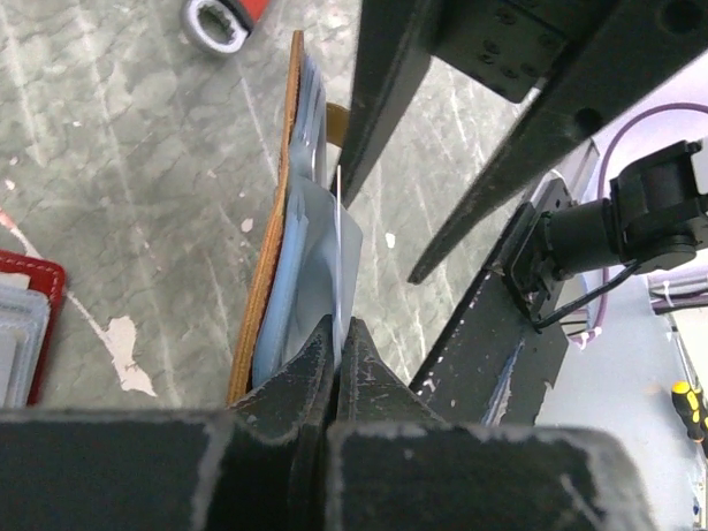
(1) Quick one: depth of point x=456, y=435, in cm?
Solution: 3.3
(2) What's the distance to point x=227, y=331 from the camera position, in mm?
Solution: 223
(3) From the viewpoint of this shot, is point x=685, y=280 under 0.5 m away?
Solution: No.
